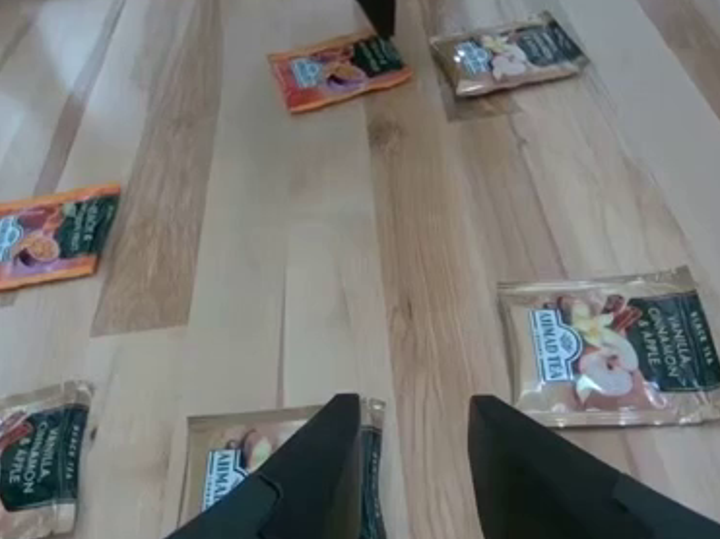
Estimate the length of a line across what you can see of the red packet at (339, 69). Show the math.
True size ≈ 7.3 cm
Edges: (281, 84), (397, 55)
Size in the image = √((397 − 281)² + (84 − 55)²) = 120 px
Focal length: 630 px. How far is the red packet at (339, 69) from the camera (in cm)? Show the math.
Distance = focal length × true size / size in the image = 630 × 7.3 / 120 = 38.3 cm
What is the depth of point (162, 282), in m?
0.296
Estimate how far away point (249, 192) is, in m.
0.327
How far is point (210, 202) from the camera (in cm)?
32.6
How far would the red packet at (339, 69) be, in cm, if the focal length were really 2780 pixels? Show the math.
Distance = focal length × true size / size in the image = 2780 × 7.3 / 120 = 169.1 cm
